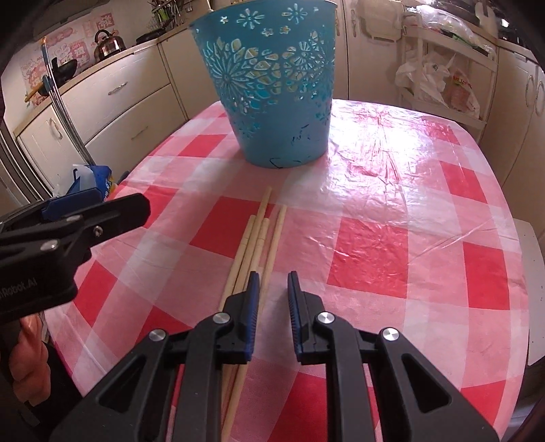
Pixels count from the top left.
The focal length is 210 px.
farther from camera (the point at (203, 118) vs the point at (115, 344)):
the point at (203, 118)
the point at (373, 192) depth from viewpoint:
16.5 cm
the point at (327, 173) vs the point at (398, 280) nearer:
the point at (398, 280)
closer to camera (the point at (352, 215) vs the point at (373, 71)):
the point at (352, 215)
